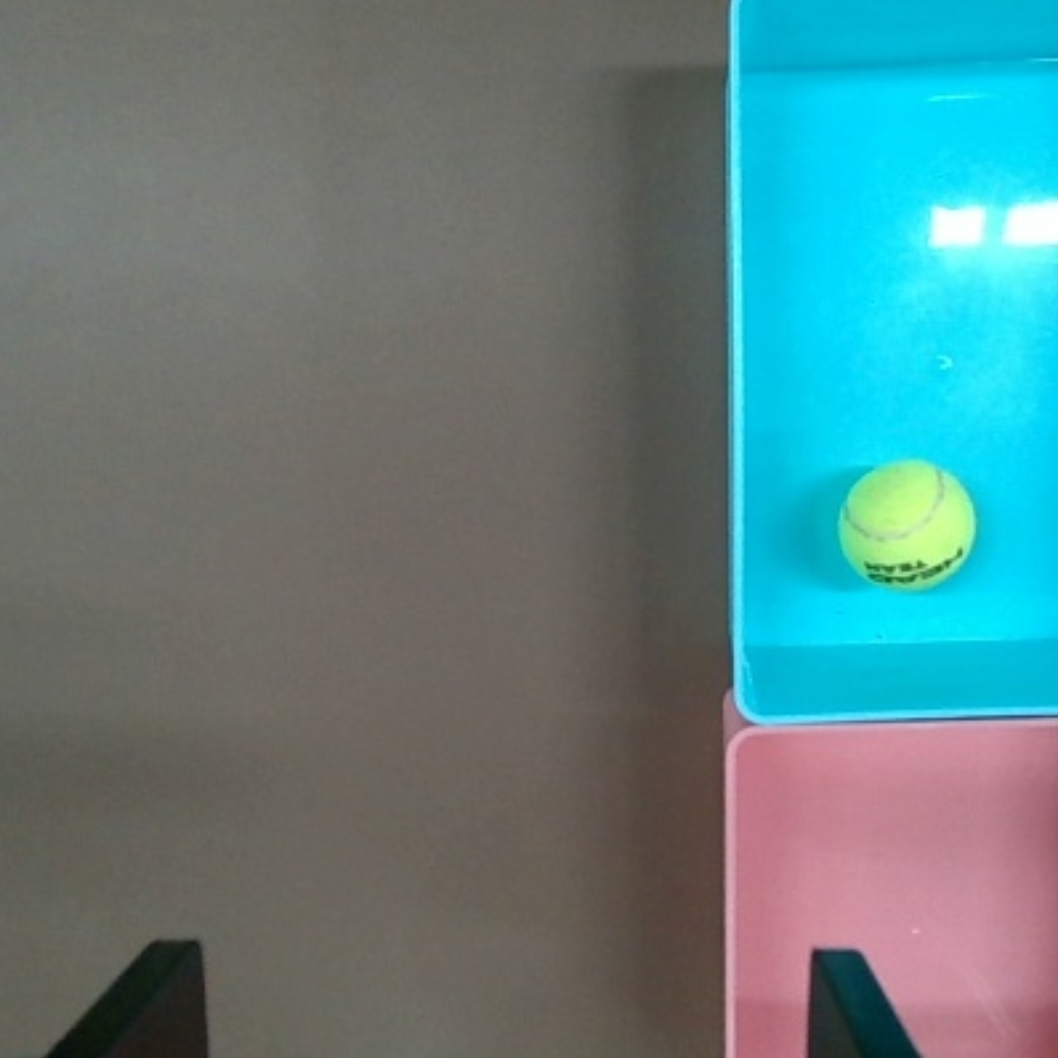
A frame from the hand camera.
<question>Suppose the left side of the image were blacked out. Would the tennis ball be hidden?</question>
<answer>no</answer>
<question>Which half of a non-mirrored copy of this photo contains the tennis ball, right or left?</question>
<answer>right</answer>
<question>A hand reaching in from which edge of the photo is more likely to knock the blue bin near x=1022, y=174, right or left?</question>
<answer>right</answer>
